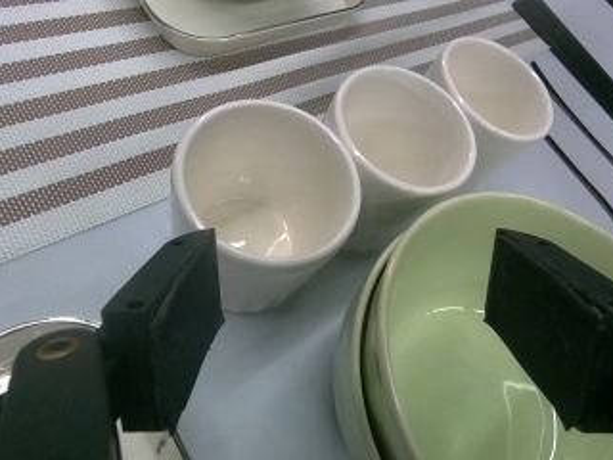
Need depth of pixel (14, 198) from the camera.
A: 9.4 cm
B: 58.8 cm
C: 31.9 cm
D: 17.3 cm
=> D
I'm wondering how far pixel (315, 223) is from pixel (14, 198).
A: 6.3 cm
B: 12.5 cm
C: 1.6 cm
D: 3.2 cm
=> B
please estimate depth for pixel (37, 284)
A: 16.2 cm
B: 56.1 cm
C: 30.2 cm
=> A
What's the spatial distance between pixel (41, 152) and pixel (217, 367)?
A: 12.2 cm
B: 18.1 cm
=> A
